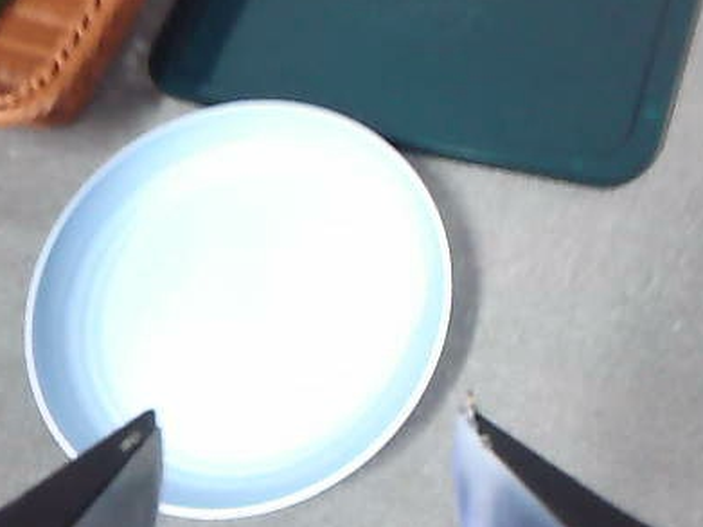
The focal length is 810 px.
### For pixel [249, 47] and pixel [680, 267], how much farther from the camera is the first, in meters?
The gap is 0.08 m.

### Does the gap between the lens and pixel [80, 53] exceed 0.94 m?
no

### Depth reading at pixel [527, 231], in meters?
Close to 0.38 m.

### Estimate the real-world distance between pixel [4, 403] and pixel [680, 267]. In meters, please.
Roughly 0.32 m in a straight line.

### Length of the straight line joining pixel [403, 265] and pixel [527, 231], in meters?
It's about 0.06 m.

